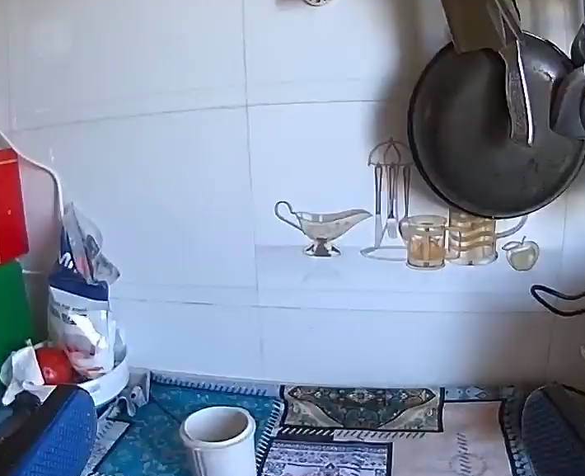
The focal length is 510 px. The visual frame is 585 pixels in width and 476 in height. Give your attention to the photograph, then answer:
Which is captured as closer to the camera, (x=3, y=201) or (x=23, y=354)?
(x=23, y=354)

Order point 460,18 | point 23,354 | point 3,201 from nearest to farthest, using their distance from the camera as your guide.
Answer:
point 460,18 < point 23,354 < point 3,201

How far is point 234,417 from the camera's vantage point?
24.73 inches

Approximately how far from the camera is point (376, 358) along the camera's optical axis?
0.751m

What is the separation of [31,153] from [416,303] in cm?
68.1

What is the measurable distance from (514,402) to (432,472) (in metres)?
0.182

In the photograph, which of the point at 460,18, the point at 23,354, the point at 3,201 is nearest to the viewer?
the point at 460,18

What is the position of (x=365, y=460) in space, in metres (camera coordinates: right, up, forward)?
(0.100, -0.308, 0.653)

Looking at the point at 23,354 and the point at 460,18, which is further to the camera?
the point at 23,354

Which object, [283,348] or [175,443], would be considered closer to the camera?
[175,443]

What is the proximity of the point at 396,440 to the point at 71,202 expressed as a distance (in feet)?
2.108

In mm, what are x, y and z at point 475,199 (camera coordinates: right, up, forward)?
(231, 50, 614)

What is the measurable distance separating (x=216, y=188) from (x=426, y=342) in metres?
0.385

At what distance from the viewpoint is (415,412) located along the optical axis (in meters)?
0.742

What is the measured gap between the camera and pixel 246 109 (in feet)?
2.304

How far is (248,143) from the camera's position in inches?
28.12

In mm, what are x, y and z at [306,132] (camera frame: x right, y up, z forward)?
(19, 145, 692)

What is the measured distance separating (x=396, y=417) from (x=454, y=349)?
140mm

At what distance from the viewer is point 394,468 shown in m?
0.627

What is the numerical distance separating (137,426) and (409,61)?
67.7 centimetres

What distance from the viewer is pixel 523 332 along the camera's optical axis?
0.693 meters

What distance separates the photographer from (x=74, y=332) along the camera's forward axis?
69.9 cm

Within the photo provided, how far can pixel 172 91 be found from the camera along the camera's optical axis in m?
0.718
